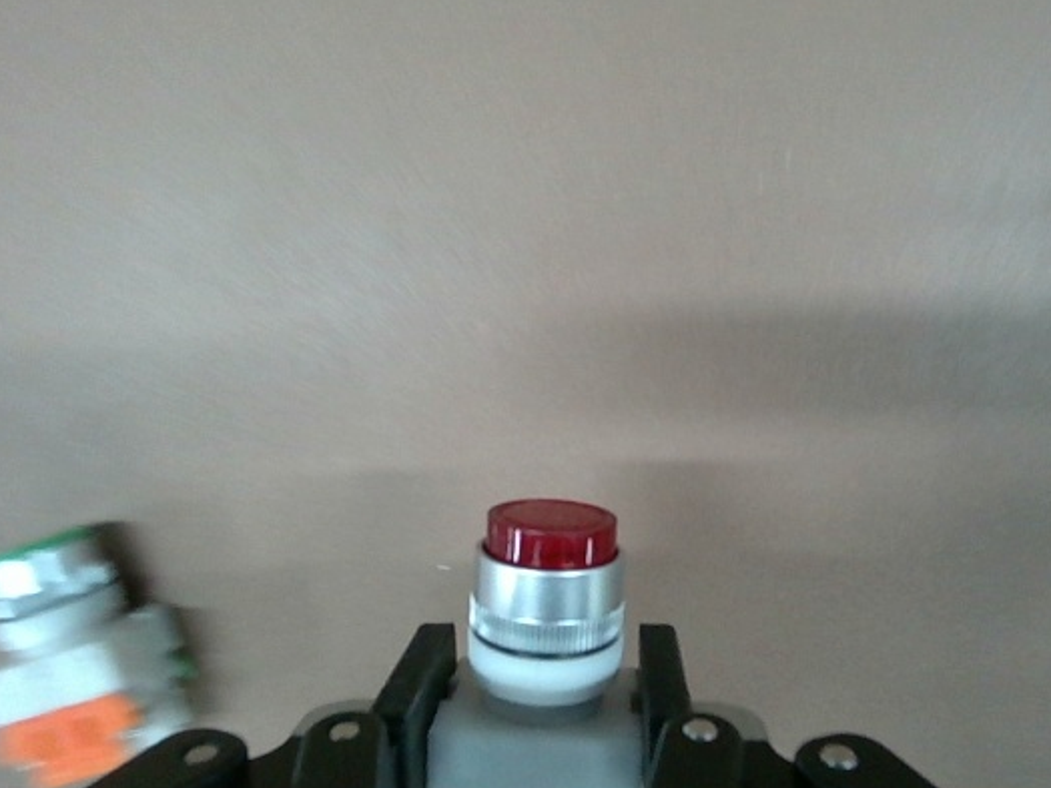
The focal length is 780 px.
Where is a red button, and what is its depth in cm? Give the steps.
Location: (542, 534)
Opposite edges: (488, 534), (614, 534)
Apparent span = 614 − 488 = 126 px
Actual span ≈ 2.3 cm
Depth = focal length × actual span / apparent span = 780 × 2.3 / 126 = 14.2 cm
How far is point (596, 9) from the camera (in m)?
0.20
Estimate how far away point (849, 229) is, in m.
0.21
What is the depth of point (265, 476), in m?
0.22
